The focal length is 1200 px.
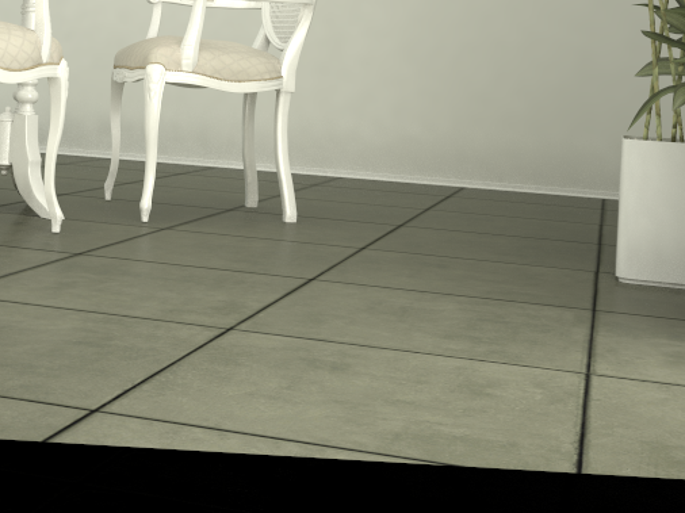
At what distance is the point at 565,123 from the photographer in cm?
552

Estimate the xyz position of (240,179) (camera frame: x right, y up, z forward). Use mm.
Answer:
(-448, 334, 5271)

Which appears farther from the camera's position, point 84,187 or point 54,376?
point 84,187

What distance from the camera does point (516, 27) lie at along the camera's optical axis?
217 inches

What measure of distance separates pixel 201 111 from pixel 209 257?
9.87ft

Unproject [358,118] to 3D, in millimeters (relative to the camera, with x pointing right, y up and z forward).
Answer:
(78, 654, 5720)

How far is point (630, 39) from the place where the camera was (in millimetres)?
5409

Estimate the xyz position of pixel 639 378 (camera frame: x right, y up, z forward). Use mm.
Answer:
(480, -191, 2055)

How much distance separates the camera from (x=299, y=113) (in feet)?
19.0

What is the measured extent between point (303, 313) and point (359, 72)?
3456 millimetres

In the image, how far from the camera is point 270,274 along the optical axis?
2811 millimetres

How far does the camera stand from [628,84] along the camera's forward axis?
544 centimetres

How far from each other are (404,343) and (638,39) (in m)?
3.62

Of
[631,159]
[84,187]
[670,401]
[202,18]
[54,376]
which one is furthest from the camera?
[84,187]

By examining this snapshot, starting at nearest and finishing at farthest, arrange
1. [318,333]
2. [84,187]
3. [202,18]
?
[318,333], [202,18], [84,187]

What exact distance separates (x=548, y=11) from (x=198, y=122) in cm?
178

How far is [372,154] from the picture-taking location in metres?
5.73

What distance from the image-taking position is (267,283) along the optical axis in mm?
2683

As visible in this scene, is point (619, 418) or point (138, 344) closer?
point (619, 418)

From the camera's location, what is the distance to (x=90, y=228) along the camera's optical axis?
3.37m

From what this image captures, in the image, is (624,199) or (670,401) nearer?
(670,401)

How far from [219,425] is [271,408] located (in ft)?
0.39

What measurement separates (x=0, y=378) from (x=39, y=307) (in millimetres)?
514
